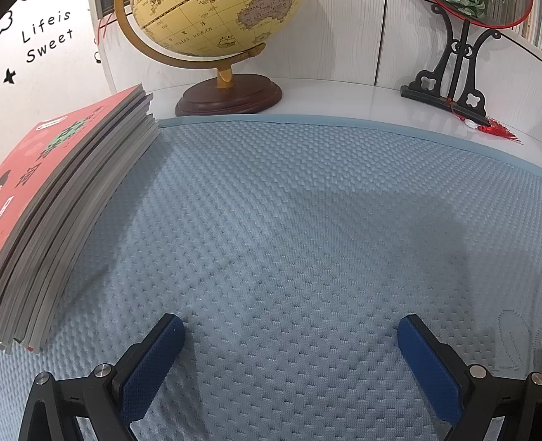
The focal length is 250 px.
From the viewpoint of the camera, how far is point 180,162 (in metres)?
0.187

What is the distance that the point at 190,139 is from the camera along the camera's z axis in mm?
211

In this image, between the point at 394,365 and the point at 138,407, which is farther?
the point at 394,365

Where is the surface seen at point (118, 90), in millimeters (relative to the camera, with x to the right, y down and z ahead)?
(-308, -266, 394)

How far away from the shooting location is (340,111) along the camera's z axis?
0.264 m

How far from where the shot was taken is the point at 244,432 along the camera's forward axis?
0.074 metres

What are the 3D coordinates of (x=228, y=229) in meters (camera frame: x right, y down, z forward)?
(-0.024, 0.005, 0.141)

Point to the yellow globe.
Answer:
[212, 9]

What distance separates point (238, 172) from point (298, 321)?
0.109 metres

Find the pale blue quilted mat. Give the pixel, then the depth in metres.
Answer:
[291, 224], 0.140 metres

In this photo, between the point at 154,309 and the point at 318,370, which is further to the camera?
the point at 154,309

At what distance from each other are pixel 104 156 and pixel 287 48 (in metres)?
0.305

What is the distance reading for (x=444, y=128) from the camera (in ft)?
0.812

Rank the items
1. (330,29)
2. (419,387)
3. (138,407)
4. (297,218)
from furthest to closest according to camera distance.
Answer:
(330,29), (297,218), (419,387), (138,407)

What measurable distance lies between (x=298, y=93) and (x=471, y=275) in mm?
291

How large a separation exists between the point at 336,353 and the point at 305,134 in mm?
170

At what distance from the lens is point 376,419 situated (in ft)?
0.237

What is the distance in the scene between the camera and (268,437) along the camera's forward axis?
7.2cm

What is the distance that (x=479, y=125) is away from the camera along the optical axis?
257 mm
